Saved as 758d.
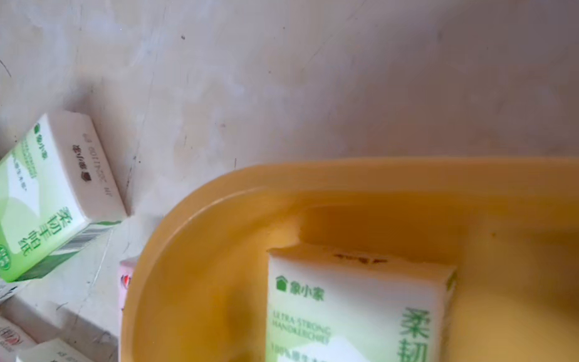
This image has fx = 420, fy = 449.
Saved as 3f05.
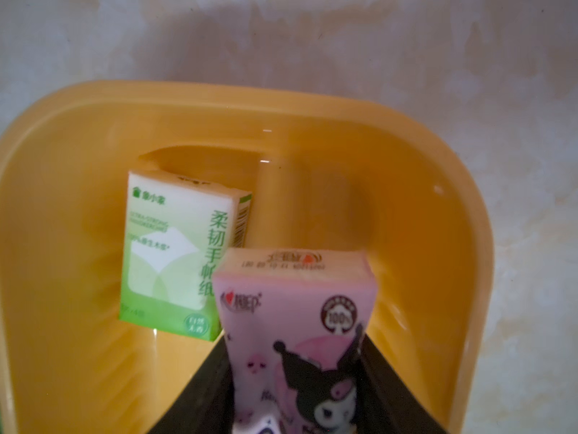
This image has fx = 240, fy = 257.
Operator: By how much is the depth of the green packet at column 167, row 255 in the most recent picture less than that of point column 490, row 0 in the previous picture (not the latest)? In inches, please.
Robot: 1.0 inches.
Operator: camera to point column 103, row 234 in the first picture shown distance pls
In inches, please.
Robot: 8.0 inches.
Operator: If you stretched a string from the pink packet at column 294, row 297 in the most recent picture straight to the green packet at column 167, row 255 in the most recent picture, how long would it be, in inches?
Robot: 3.0 inches.
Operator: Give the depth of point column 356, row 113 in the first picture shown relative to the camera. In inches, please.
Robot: 6.1 inches.
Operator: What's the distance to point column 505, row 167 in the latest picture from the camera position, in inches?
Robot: 5.1 inches.
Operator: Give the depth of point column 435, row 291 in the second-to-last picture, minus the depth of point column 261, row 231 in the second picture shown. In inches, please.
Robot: -1.0 inches.
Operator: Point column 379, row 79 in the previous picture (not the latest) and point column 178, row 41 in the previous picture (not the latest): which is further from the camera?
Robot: Point column 178, row 41 in the previous picture (not the latest).
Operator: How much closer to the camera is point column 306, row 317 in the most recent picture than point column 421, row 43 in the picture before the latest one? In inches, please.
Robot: 3.2 inches.
